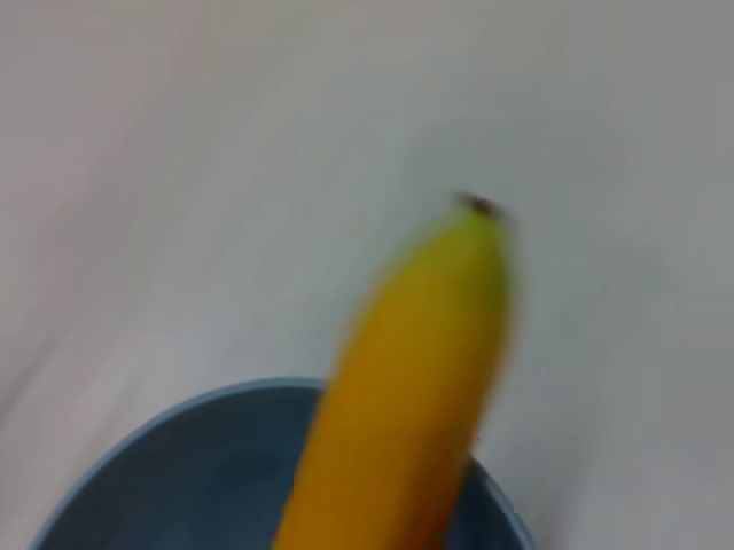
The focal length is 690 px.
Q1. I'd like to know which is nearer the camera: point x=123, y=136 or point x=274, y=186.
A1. point x=274, y=186

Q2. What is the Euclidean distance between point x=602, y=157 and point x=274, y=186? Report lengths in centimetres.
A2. 18.1 cm

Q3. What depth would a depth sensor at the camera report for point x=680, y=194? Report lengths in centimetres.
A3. 31.2 cm

